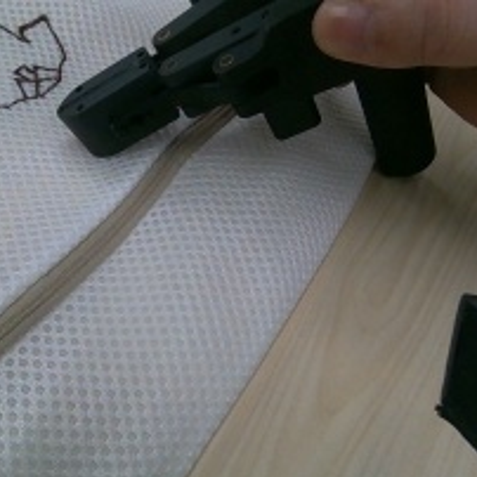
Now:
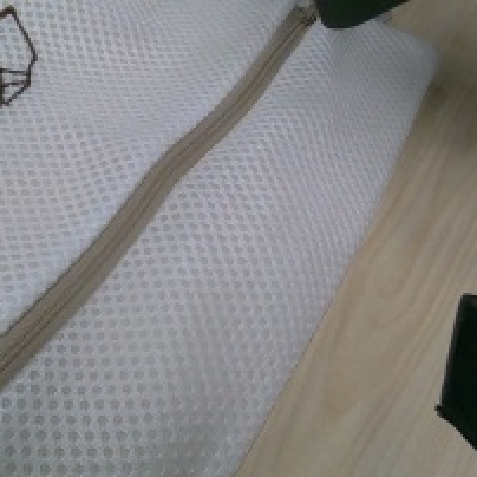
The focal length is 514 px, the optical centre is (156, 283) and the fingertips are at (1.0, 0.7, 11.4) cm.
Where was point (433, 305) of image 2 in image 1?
[419, 314]
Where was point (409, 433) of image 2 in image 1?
[399, 431]
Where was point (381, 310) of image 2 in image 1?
[371, 317]
